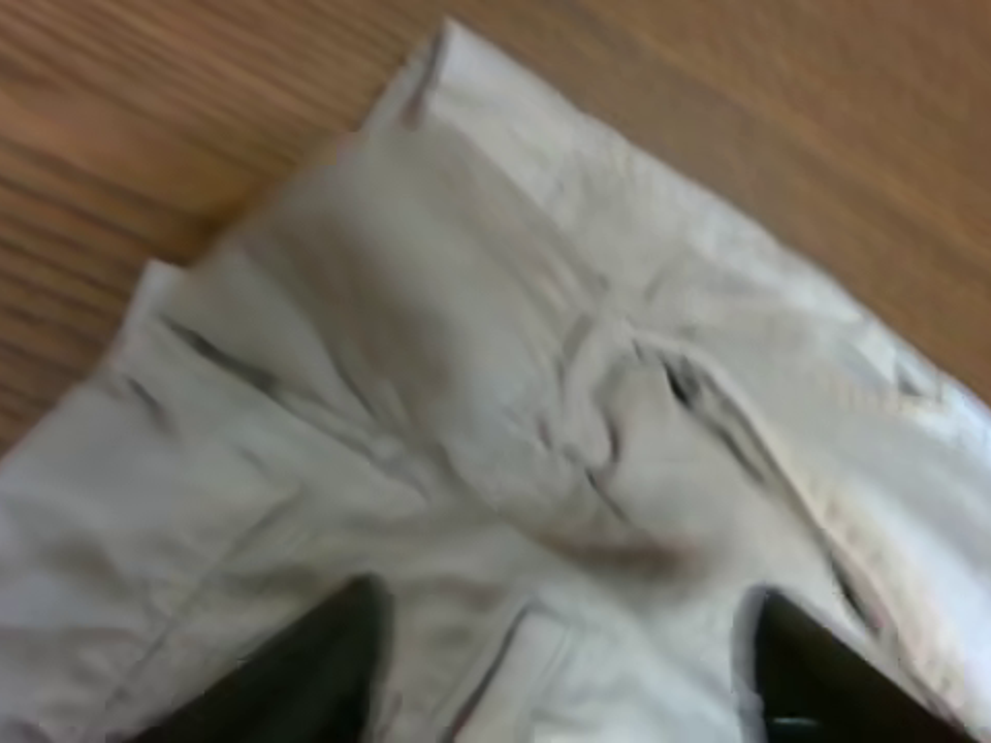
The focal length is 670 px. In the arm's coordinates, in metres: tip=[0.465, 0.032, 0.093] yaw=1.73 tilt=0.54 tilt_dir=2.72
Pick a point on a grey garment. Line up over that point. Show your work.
Grey garment: at (500, 384)
Where the gripper would land: (461, 495)
Error right in the image ≈ 0.010 m
Error up in the image ≈ 0.030 m
Image right, in the arm's axes = (cos(yaw), sin(yaw)) = (cos(1.73), sin(1.73)) = (-0.159, 0.987)
Image up, in the arm's axes = (-sin(yaw), cos(yaw)) = (-0.987, -0.159)
Move = error right * image right + error up * image up = 0.010 * (-0.159, 0.987) + 0.030 * (-0.987, -0.159) = (-0.031, 0.005) m
Target = tip + move = (0.465, 0.032) + (-0.031, 0.005) = (0.434, 0.037) m
Distance to move = sqrt((-0.031)^2 + 0.005^2) = 0.031 m
Lined up to begin with (within 0.02 m)? 0.031 >= 0.02, so no
